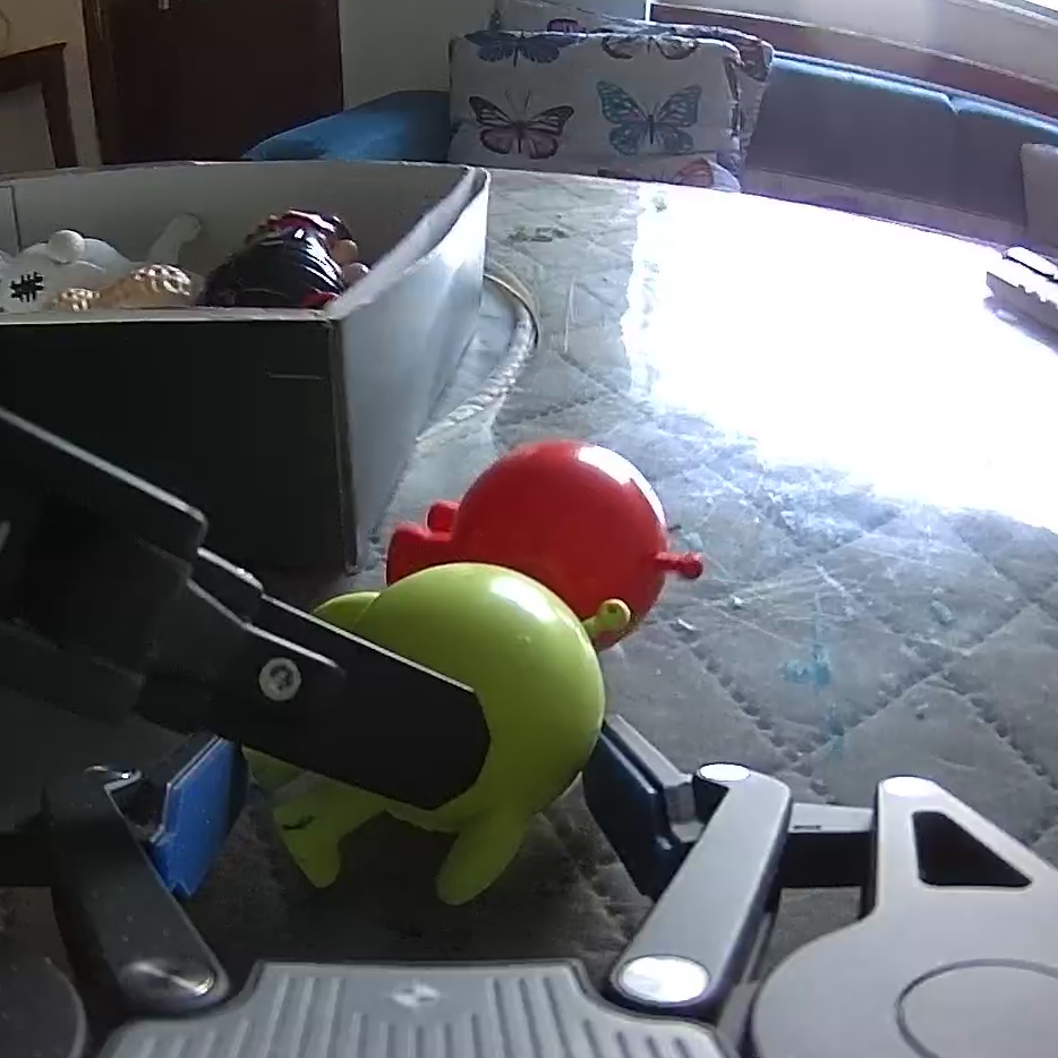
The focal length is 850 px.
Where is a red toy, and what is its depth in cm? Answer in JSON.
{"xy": [563, 514], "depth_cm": 17.4}
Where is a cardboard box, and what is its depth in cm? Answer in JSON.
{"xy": [280, 423], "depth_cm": 19.9}
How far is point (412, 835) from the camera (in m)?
0.161
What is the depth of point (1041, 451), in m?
0.273
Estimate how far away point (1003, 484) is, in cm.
25.4
